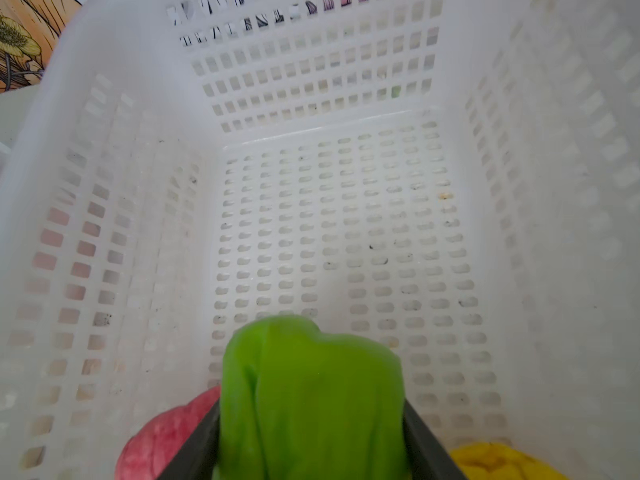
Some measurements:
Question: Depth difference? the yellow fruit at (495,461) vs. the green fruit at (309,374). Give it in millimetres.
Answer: 31 mm, approximately.

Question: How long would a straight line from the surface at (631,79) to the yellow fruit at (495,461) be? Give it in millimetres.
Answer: Around 140 mm.

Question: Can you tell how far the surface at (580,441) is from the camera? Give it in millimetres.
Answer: The depth is 118 mm.

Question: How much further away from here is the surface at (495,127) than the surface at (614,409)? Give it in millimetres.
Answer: About 62 mm.

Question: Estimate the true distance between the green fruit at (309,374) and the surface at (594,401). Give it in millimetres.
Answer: Looks like 132 mm.

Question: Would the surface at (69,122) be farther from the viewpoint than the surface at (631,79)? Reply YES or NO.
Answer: YES

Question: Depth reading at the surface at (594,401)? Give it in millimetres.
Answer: It's 115 mm away.

